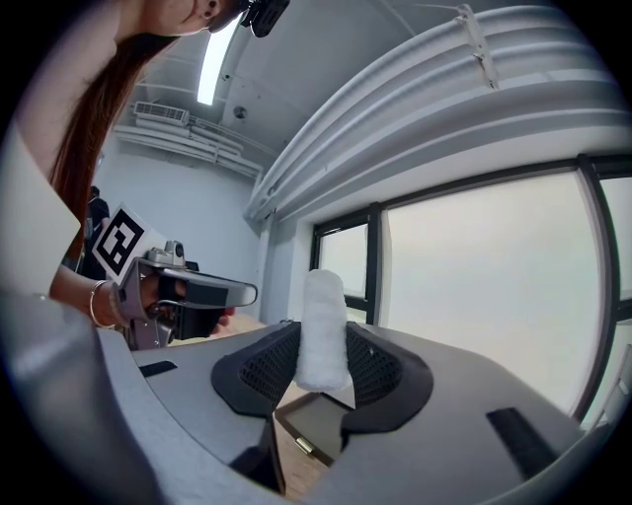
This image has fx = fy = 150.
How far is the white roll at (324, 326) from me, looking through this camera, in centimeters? 10.0 centimeters, roughly.
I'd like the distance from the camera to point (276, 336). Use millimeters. About 82 millimeters from the camera.
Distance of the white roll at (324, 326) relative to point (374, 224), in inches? About 47.9 inches.
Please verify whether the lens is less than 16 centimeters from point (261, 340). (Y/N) Y
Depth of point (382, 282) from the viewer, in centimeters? About 113.7 centimeters.
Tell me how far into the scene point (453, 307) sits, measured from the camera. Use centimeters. About 70.3 centimeters from the camera.
